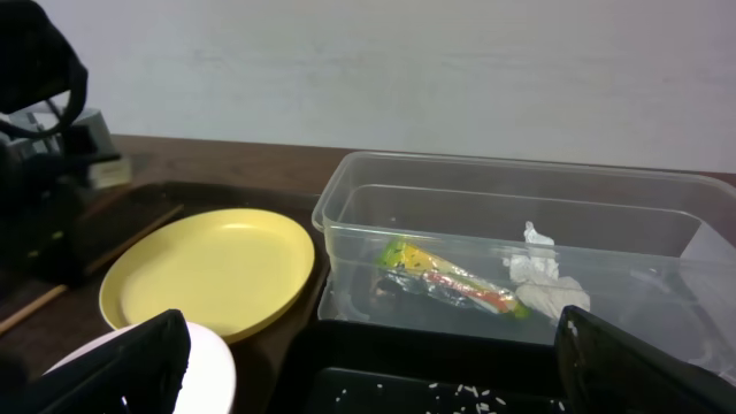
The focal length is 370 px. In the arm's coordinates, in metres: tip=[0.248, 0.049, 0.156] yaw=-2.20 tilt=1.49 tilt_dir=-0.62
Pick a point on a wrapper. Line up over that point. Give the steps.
Wrapper: pixel (426, 275)
Going straight down, the gripper lands: below the picture
Gap right in the picture ≈ 0.042 m
Gap up in the picture ≈ 0.155 m
Picture right, in the arm's axes = (cos(yaw), sin(yaw)) = (cos(-2.20), sin(-2.20)) = (-0.589, -0.808)
Picture up, in the arm's axes = (-sin(yaw), cos(yaw)) = (0.808, -0.589)
Move = gap right · picture right + gap up · picture up = 0.042 · (-0.589, -0.808) + 0.155 · (0.808, -0.589) = (0.101, -0.125) m
New position = tip + move = (0.248, 0.049) + (0.101, -0.125) = (0.349, -0.076) m
Distance to move = √(0.101² + (-0.125)²) = 0.161 m
Already lined up (within 0.02 m)? 0.161 ≥ 0.02, so no
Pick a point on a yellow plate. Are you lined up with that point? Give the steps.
Yellow plate: pixel (221, 266)
Going straight down, the gripper lands: below the picture
Gap right in the picture ≈ -0.147 m
Gap up in the picture ≈ 0.223 m
Picture right, in the arm's axes = (cos(yaw), sin(yaw)) = (cos(-2.20), sin(-2.20)) = (-0.589, -0.808)
Picture up, in the arm's axes = (-sin(yaw), cos(yaw)) = (0.808, -0.589)
Move = gap right · picture right + gap up · picture up = -0.147 · (-0.589, -0.808) + 0.223 · (0.808, -0.589) = (0.267, -0.013) m
New position = tip + move = (0.248, 0.049) + (0.267, -0.013) = (0.515, 0.036) m
Distance to move = √(0.267² + (-0.013)²) = 0.267 m
Lined up (within 0.02 m)? 0.267 ≥ 0.02, so no
